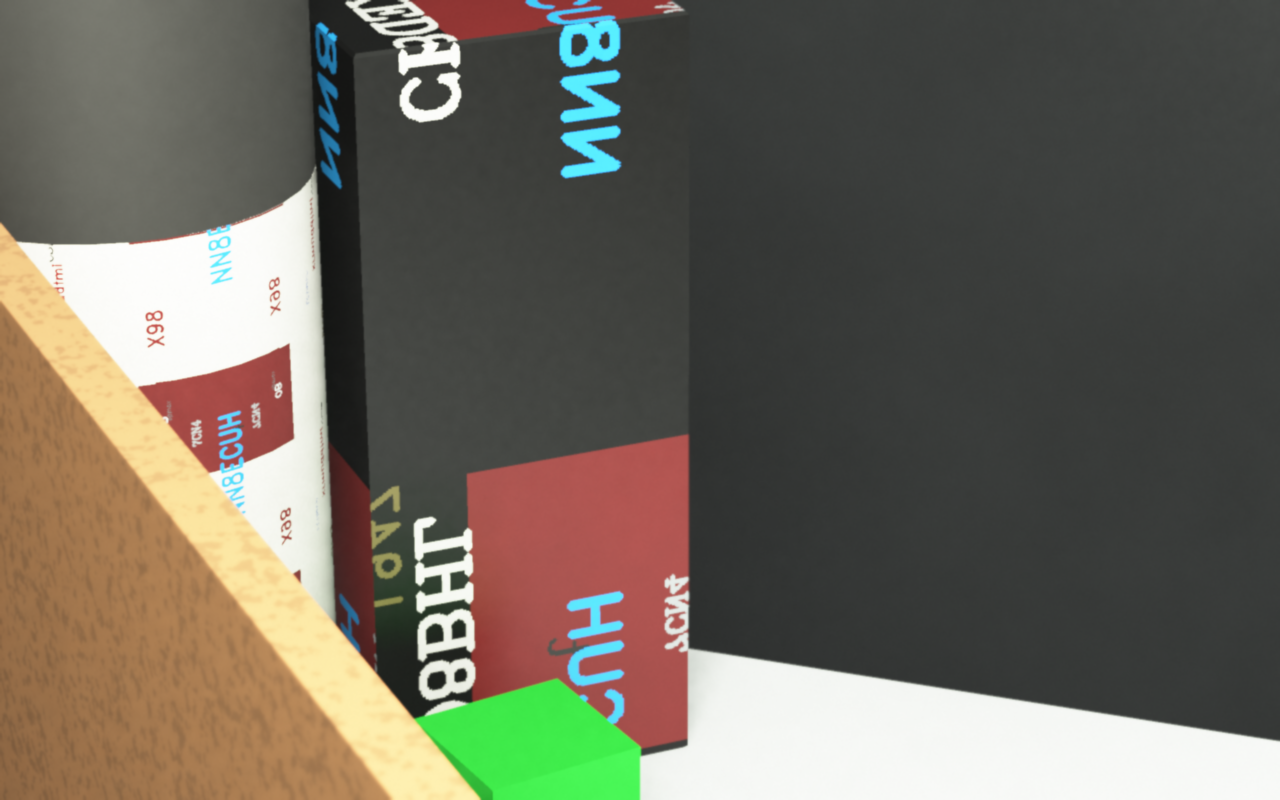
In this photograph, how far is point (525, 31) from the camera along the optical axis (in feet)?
2.448

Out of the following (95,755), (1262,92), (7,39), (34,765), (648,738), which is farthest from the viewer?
(1262,92)

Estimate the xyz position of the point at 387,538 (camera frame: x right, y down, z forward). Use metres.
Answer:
(-0.056, 0.031, 0.778)

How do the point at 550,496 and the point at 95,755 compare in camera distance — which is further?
the point at 550,496

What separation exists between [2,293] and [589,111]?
0.266 m

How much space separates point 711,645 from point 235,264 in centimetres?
50.1

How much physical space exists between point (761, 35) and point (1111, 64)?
0.366ft

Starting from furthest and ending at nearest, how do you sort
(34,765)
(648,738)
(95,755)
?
(648,738)
(34,765)
(95,755)

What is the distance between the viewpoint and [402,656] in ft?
2.596

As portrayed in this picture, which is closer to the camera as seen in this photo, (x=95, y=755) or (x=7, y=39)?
(x=95, y=755)

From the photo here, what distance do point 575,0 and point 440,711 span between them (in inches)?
6.49

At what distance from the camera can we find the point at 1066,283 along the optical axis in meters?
1.103

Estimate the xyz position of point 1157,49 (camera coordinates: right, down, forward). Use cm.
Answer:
(15.7, -10.6, 106.4)

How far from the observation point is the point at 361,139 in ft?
2.426

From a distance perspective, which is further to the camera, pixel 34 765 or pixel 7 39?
pixel 7 39

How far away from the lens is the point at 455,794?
37.7 cm

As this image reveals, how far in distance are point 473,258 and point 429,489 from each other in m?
0.054

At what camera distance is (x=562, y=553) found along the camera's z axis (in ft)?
2.617

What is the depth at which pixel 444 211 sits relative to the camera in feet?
2.472

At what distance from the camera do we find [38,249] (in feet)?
2.322

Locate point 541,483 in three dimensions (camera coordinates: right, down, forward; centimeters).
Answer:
(-2.2, 1.9, 78.9)

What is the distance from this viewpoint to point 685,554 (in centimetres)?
81.1
